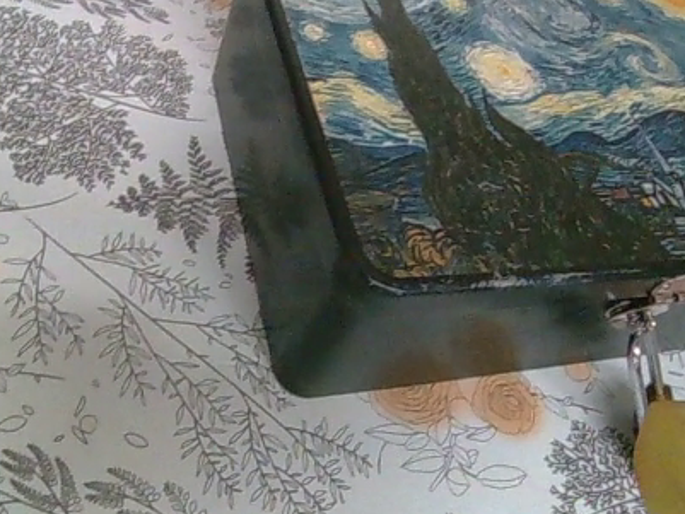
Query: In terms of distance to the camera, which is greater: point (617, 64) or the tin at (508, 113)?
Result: Point (617, 64)
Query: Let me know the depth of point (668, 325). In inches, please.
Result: 10.9 in
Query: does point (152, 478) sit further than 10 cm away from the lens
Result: Yes
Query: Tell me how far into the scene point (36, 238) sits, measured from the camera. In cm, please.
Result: 24.6 cm
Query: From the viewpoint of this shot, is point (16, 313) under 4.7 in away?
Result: No
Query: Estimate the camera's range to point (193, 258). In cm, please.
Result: 26.5 cm
